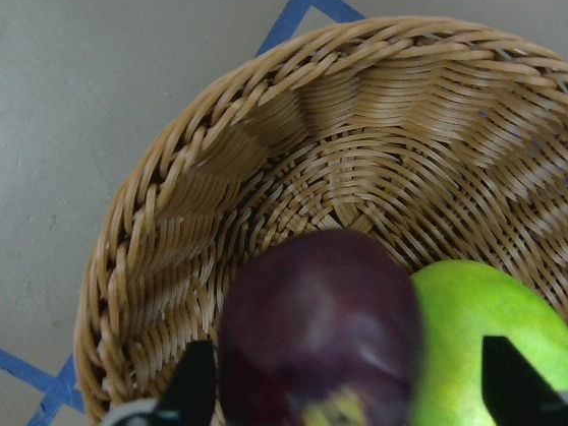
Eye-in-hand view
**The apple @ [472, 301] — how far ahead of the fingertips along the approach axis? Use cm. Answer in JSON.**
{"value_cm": 2.9}

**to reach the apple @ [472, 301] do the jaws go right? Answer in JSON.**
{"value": true}

